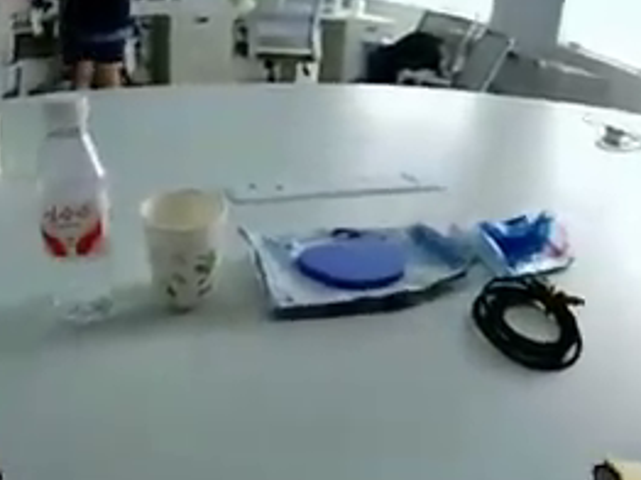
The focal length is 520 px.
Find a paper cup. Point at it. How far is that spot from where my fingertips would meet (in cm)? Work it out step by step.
Where the fingertips would meet: at (271, 454), depth ≈ 12.4 cm
Paper cup: at (174, 248), depth ≈ 38.5 cm
Forward = object depth - fingertip depth = 38.5 - 12.4 = 26.1 cm
Right of the fingertips ≈ -7.8 cm
Down from the fingertips ≈ -5.5 cm
Total distance = √(forward² + right² + down²) = √(26.1² + (-7.8)² + (-5.5)²) = 27.8 cm
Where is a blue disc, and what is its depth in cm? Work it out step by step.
Pixel: (360, 263)
Opposite edges: (297, 263), (404, 263)
Span in pixels = 404 - 297 = 107 px
Physical span ≈ 10.5 cm
Depth = focal length · physical span / span in pixels = 520 · 10.5 / 107 = 51.0 cm
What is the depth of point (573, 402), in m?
0.35
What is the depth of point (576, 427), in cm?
33.2
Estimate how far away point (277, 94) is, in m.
1.08
